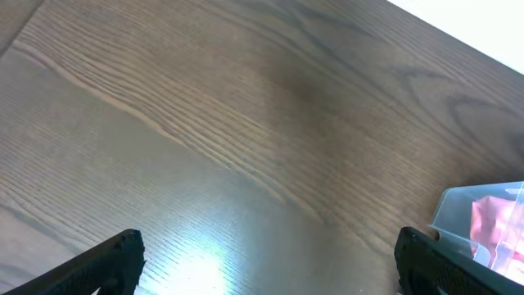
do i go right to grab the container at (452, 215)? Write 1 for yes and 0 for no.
1

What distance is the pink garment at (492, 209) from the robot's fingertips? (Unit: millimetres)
371

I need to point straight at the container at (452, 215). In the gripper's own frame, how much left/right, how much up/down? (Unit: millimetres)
right 267, down 176

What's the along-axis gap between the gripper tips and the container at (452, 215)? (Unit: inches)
8.7

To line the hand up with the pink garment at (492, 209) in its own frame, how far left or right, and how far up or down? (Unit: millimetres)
right 286, down 140

